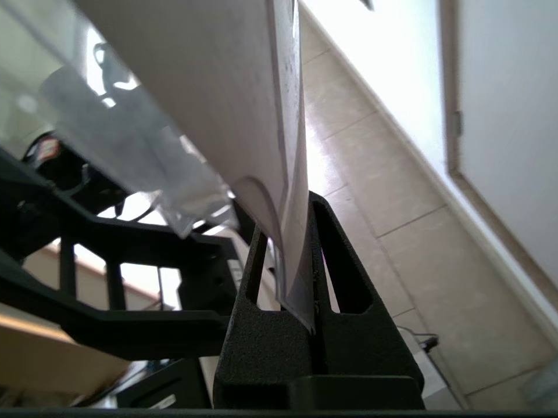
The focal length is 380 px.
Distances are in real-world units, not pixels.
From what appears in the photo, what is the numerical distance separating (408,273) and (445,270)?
0.389 feet

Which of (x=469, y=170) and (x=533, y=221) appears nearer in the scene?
(x=533, y=221)

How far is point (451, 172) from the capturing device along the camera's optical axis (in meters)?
1.270

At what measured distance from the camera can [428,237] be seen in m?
1.379

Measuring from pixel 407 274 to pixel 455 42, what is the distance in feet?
2.572

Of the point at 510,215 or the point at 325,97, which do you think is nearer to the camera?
the point at 510,215

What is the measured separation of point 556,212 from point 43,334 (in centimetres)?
145.0

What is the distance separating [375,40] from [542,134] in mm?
723

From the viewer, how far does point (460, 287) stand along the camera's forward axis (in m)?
1.261

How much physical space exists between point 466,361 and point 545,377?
1.749 ft

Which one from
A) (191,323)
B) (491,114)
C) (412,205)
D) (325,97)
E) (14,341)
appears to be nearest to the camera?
(191,323)

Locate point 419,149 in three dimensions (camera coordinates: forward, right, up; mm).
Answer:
(1446, 524, 226)

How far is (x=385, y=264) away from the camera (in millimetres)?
1398

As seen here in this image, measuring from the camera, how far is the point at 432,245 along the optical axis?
136.0cm

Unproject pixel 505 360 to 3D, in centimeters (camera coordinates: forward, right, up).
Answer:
(112.1, 65.5, -44.0)

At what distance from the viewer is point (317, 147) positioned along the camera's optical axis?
1.790 metres

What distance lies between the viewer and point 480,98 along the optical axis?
0.877 metres

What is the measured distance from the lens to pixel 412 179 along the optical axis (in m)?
1.512

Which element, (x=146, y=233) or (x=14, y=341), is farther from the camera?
(x=14, y=341)

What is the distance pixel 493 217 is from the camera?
1156 mm

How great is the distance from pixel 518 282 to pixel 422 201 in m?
0.430

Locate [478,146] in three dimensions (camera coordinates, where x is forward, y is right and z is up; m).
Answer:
(1.025, 0.526, 0.167)

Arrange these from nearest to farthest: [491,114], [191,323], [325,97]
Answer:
[191,323] < [491,114] < [325,97]
